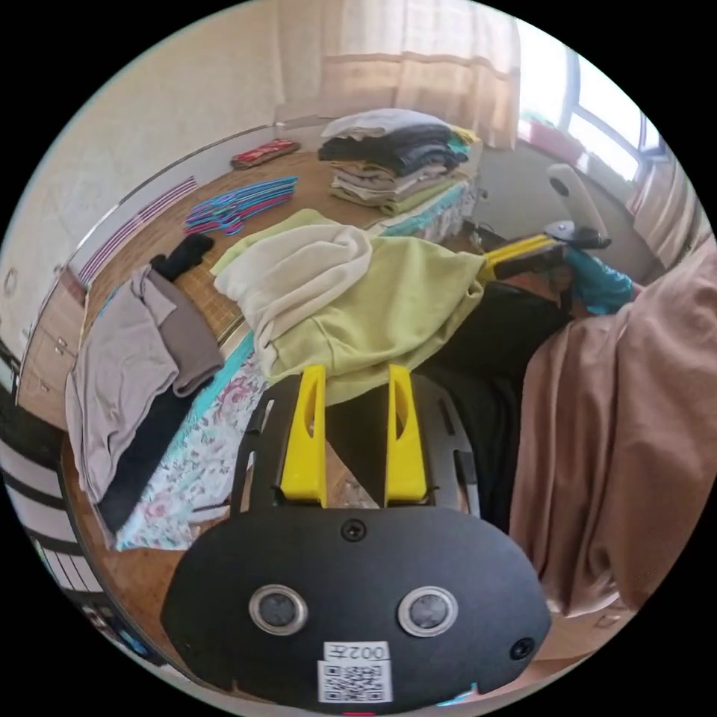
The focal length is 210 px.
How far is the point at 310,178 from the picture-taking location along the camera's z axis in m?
0.834

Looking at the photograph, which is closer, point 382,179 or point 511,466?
point 511,466

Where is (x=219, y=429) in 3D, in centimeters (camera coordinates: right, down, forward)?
(-32.8, 14.8, 40.6)

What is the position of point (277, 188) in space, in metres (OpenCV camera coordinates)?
(-0.316, -0.656, 0.587)

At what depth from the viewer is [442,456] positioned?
6.9cm

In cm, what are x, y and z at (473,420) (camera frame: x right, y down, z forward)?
(11.2, 5.7, 19.2)

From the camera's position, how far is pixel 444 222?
906 millimetres

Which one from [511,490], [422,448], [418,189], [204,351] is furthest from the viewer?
[418,189]

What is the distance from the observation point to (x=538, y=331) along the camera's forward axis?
0.731ft

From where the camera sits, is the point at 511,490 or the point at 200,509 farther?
the point at 200,509

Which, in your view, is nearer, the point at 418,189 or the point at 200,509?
the point at 200,509

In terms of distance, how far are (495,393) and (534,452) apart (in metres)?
0.082

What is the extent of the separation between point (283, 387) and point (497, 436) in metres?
0.203

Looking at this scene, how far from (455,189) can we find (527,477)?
1.248m

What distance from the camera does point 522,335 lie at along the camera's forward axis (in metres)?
0.231

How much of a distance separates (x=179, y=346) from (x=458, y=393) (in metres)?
0.485

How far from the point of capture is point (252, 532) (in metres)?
0.043

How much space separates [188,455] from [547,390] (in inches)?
24.93

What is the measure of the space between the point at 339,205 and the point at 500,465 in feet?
2.751

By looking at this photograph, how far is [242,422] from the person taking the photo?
48.4cm

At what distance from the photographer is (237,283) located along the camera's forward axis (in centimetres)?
35.3

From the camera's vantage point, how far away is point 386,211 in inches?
23.09

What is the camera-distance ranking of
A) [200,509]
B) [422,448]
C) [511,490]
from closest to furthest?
[422,448], [511,490], [200,509]
